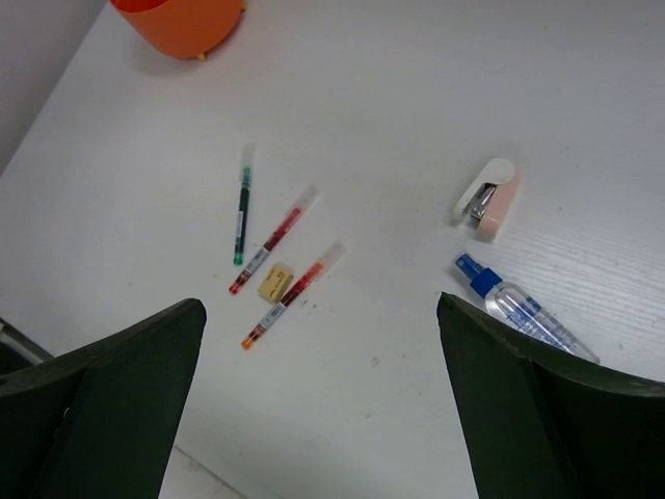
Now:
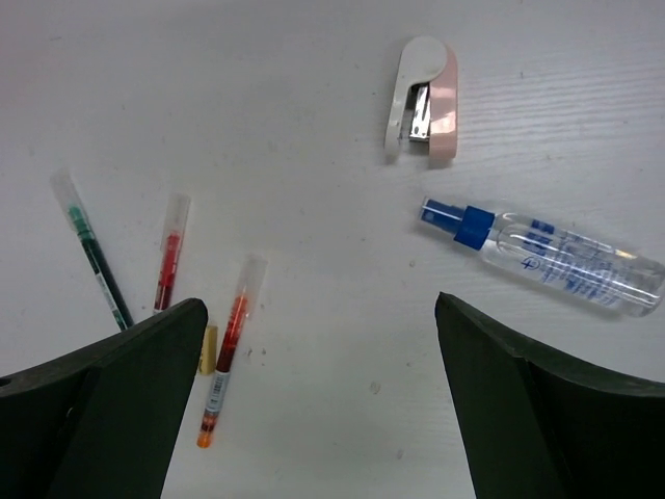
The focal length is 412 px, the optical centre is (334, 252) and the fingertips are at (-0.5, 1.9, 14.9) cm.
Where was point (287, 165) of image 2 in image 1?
[388, 199]
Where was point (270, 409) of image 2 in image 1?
[300, 343]
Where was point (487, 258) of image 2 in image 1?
[487, 307]
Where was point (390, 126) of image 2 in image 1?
[460, 201]
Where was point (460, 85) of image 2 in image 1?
[516, 197]
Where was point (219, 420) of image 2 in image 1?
[264, 335]
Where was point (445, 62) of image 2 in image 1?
[511, 178]
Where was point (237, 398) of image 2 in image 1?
[282, 326]
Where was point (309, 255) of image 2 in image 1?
[374, 257]
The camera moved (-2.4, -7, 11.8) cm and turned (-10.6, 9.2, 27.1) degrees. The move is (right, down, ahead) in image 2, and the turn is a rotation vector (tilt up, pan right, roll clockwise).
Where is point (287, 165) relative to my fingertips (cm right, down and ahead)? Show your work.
Same point in image 1: (388, 199)
Lens distortion: small
Corrected for the turn = (388, 199) rotated by (10.6, -9.2, -27.1) degrees = (275, 117)
Parallax in y = 117 − 165 = -48 px
Pixels from centre = 117 − 252 = -135 px
Depth = (focal length × move down − pixels from centre × move ahead) / parallax = (412 × (-7) − (-135) × 11.8) / (-48) = (-2884 − (-1593)) / (-48) = -1291 / (-48) = 26.9 cm
Right of the camera = (x − centre x) × depth / focal length = (287 − 334) × 26.9 / 412 = -3.1 cm
Down from the camera = (y − centre y) × depth / focal length = (165 − 252) × 26.9 / 412 = -5.7 cm
Offset = (right, down, depth) − fingertips = (-3.1, -5.7, 26.9) − (-0.5, 1.9, 14.9) = (-2.6, -7.6, 12.0) cm
Is that point where the fingertips would close? no
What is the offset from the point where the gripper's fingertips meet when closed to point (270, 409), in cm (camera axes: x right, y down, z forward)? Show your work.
Same point in image 1: (300, 343)
Lens distortion: small
Corrected for the turn = (300, 343) rotated by (10.6, -9.2, -27.1) degrees = (264, 290)
Parallax in y = 290 − 409 = -119 px
Pixels from centre = 290 − 252 = 38 px
Depth = (focal length × move down − pixels from centre × move ahead) / parallax = (412 × (-7) − 38 × 11.8) / (-119) = (-2884 − 448.4) / (-119) = -3332.4 / (-119) = 28.0 cm
Right of the camera = (x − centre x) × depth / focal length = (270 − 334) × 28.0 / 412 = -4.3 cm
Down from the camera = (y − centre y) × depth / focal length = (409 − 252) × 28.0 / 412 = 10.7 cm
Offset = (right, down, depth) − fingertips = (-4.3, 10.7, 28.0) − (-0.5, 1.9, 14.9) = (-3.8, 8.8, 13.1) cm
Is that point where the fingertips would close? no
